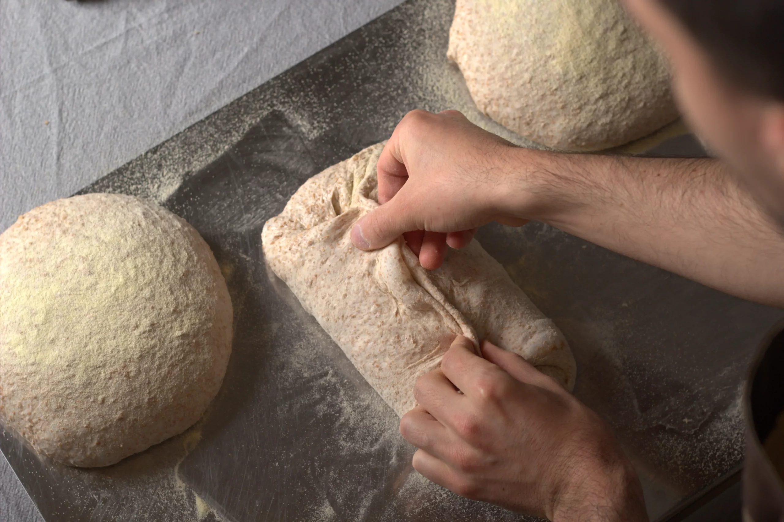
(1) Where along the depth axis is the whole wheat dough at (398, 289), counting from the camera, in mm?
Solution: 713
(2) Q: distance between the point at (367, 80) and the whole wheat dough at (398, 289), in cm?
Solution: 29
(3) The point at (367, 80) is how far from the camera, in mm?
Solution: 912
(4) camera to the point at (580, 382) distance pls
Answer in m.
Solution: 0.77
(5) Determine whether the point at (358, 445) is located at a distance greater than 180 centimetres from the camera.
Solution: no
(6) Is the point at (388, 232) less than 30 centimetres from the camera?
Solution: no
